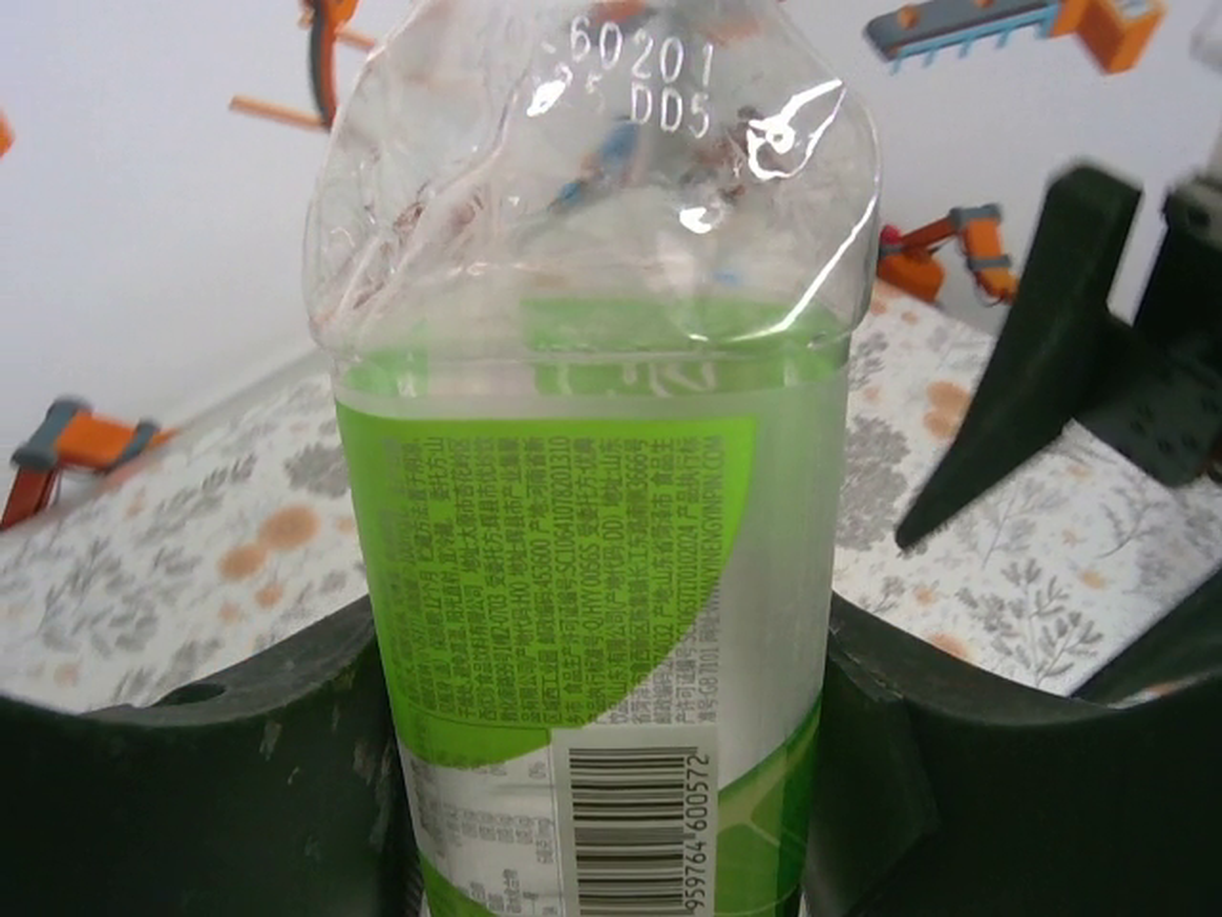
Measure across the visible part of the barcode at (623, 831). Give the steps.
Physical span ≈ 1.5 cm
Opposite edges: (569, 831), (715, 831)
Apparent span = 715 − 569 = 146 px
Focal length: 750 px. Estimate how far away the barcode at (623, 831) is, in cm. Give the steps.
Distance = focal length × physical span / apparent span = 750 × 1.5 / 146 = 7.7 cm
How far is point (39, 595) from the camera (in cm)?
50.9
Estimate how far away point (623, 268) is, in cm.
6.2
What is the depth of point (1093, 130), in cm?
67.8
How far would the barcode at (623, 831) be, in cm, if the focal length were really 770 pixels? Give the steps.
Distance = focal length × physical span / apparent span = 770 × 1.5 / 146 = 7.9 cm
